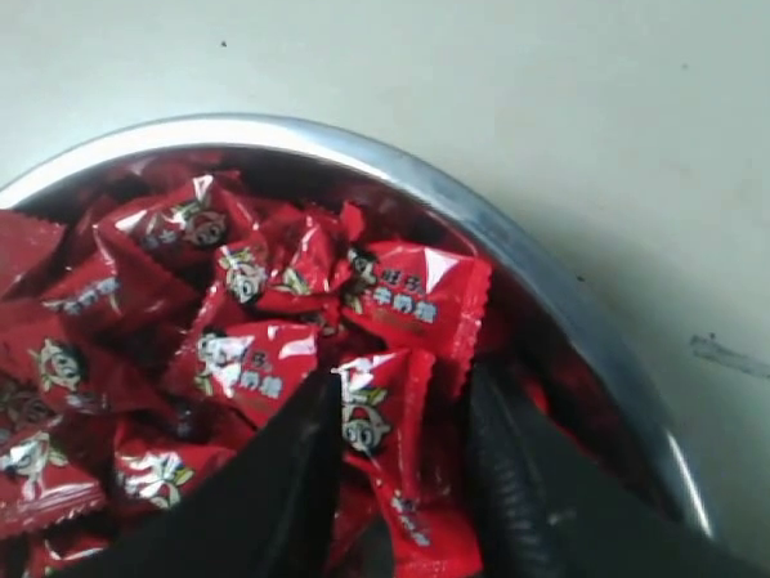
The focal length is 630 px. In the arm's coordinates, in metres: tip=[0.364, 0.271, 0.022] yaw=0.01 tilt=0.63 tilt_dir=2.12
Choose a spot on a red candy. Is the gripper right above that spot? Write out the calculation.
Red candy: at (419, 296)
Where the gripper would land: (423, 408)
Offset right in the image ≈ -0.001 m
Offset up in the image ≈ 0.022 m
Image right, in the arm's axes = (cos(yaw), sin(yaw)) = (cos(0.01), sin(0.01)) = (1.000, 0.010)
Image up, in the arm's axes = (-sin(yaw), cos(yaw)) = (-0.010, 1.000)
Move = offset right * image right + offset up * image up = -0.001 * (1.000, 0.010) + 0.022 * (-0.010, 1.000) = (-0.001, 0.022) m
Target = tip + move = (0.364, 0.271) + (-0.001, 0.022) = (0.363, 0.293) m
Distance to move = sqrt((-0.001)^2 + 0.022^2) = 0.022 m
Lined up (within 0.02 m)? 0.022 >= 0.02, so no
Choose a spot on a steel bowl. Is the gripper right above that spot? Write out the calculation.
Steel bowl: at (290, 156)
Where the gripper would land: (423, 408)
Offset right in the image ≈ -0.029 m
Offset up in the image ≈ 0.053 m
Image right, in the arm's axes = (cos(yaw), sin(yaw)) = (cos(0.01), sin(0.01)) = (1.000, 0.010)
Image up, in the arm's axes = (-sin(yaw), cos(yaw)) = (-0.010, 1.000)
Move = offset right * image right + offset up * image up = -0.029 * (1.000, 0.010) + 0.053 * (-0.010, 1.000) = (-0.030, 0.053) m
Target = tip + move = (0.364, 0.271) + (-0.030, 0.053) = (0.334, 0.324) m
Distance to move = sqrt((-0.030)^2 + 0.053^2) = 0.061 m
Lined up (within 0.02 m)? 0.061 >= 0.02, so no
